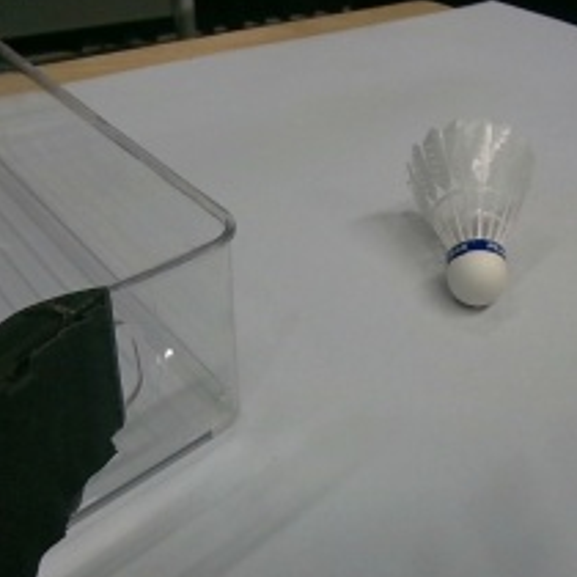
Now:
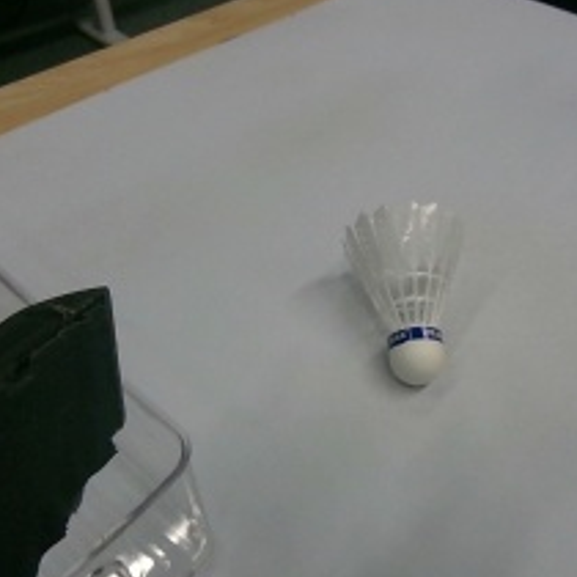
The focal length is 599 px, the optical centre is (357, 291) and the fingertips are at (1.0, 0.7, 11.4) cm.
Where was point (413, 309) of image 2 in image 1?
[478, 223]
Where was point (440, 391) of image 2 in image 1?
[499, 317]
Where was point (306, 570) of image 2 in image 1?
[335, 452]
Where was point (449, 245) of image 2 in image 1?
[519, 171]
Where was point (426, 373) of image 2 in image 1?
[487, 291]
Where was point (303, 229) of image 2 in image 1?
[367, 173]
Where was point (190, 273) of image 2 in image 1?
[250, 194]
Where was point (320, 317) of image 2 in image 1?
[377, 243]
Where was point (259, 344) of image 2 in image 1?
[312, 256]
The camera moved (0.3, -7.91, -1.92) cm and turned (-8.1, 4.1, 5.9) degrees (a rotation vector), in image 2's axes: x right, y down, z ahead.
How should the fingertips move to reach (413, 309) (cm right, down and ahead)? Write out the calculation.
In image 1: (478, 223)
Lens distortion: small
Corrected for the turn = (478, 223) rotated by (8.1, -4.1, -5.9) degrees = (425, 126)
Parallax in y = 126 - 309 = -183 px
Pixels from centre = 126 - 291 = -165 px
Depth = (focal length * move down - pixels from centre * move ahead) / parallax = (599 * (-7.91) - (-165) * (-1.92)) / (-183) = (-4738.09 - 316.8) / (-183) = -5054.89 / (-183) = 27.6 cm
Right of the camera = (x - centre x) * depth / focal length = (413 - 357) * 27.6 / 599 = 2.6 cm
Down from the camera = (y - centre y) * depth / focal length = (309 - 291) * 27.6 / 599 = 0.8 cm
From the fingertips = (right, down, depth) - fingertips = (2.6, 0.8, 27.6) - (1.0, 0.7, 11.4) = (1.6, 0.1, 16.2) cm
Between the fingers? no
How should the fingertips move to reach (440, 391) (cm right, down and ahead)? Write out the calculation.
In image 1: (499, 317)
Lens distortion: small
Corrected for the turn = (499, 317) rotated by (8.1, -4.1, -5.9) degrees = (453, 220)
Parallax in y = 220 - 391 = -171 px
Pixels from centre = 220 - 291 = -71 px
Depth = (focal length * move down - pixels from centre * move ahead) / parallax = (599 * (-7.91) - (-71) * (-1.92)) / (-171) = (-4738.09 - 136.32) / (-171) = -4874.41 / (-171) = 28.5 cm
Right of the camera = (x - centre x) * depth / focal length = (440 - 357) * 28.5 / 599 = 3.9 cm
Down from the camera = (y - centre y) * depth / focal length = (391 - 291) * 28.5 / 599 = 4.8 cm
From the fingertips = (right, down, depth) - fingertips = (3.9, 4.8, 28.5) - (1.0, 0.7, 11.4) = (2.9, 4.1, 17.1) cm
Between the fingers? no
